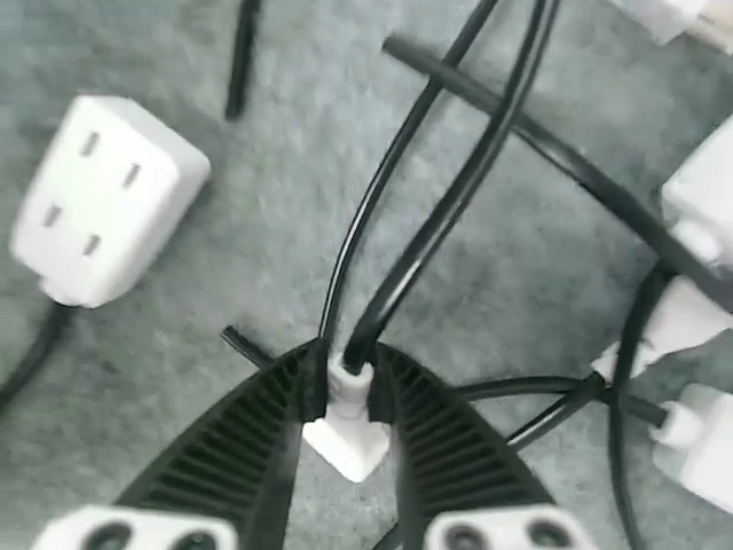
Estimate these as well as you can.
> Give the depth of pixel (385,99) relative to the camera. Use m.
Somewhere near 0.141 meters.
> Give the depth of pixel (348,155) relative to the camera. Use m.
Somewhere near 0.144 meters.
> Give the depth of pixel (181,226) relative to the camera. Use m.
Somewhere near 0.149 meters.
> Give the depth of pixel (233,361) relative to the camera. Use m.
Somewhere near 0.155 meters.
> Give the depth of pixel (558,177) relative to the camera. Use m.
Somewhere near 0.143 meters.
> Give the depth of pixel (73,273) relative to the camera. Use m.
Somewhere near 0.133 meters.
